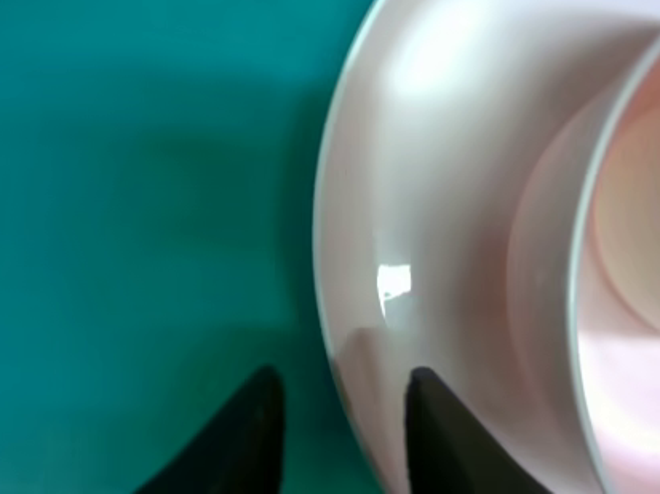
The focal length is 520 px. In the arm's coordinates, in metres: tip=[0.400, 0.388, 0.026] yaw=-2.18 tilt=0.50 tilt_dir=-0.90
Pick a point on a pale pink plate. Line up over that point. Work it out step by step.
Pale pink plate: at (457, 159)
Going straight down, the gripper lands at: (327, 365)
Error right in the image ≈ 0.031 m
Error up in the image ≈ 0.047 m
Image right, in the arm's axes = (cos(yaw), sin(yaw)) = (cos(-2.18), sin(-2.18)) = (-0.572, -0.820)
Image up, in the arm's axes = (-sin(yaw), cos(yaw)) = (0.820, -0.572)
Move = error right · image right + error up · image up = 0.031 · (-0.572, -0.820) + 0.047 · (0.820, -0.572) = (0.021, -0.052) m
New position = tip + move = (0.400, 0.388) + (0.021, -0.052) = (0.421, 0.336) m
Distance to move = √(0.021² + (-0.052)²) = 0.056 m
Lined up to begin with (within 0.02 m)? 0.056 ≥ 0.02, so no
